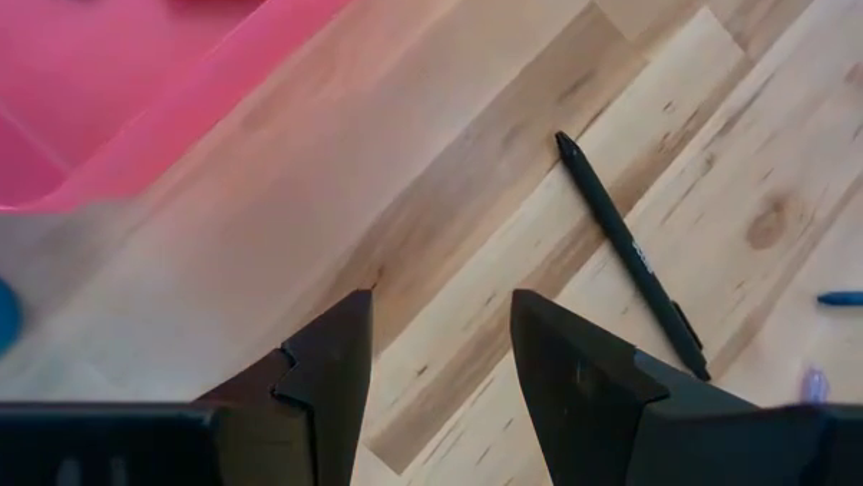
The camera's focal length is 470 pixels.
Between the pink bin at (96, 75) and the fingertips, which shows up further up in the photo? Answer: In the photo, the pink bin at (96, 75) appears further up.
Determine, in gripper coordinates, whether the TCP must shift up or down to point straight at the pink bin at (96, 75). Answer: Move up.
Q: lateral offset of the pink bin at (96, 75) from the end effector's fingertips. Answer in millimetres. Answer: For the pink bin at (96, 75): 136 mm left.
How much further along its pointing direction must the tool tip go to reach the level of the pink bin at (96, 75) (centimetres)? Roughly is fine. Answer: Estimated 10 cm.
